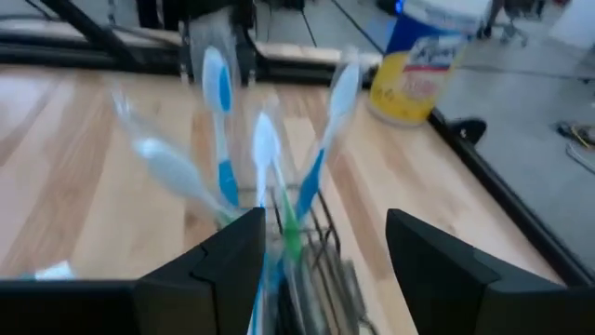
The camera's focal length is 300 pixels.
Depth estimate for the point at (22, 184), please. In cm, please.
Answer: 29.4 cm
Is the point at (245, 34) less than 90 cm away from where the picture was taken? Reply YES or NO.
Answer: YES
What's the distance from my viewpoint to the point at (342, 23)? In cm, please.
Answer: 390.8 cm
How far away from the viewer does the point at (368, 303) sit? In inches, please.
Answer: 10.7 in
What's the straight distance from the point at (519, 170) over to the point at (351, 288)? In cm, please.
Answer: 252.4 cm
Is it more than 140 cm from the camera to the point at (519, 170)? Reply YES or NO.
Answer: YES
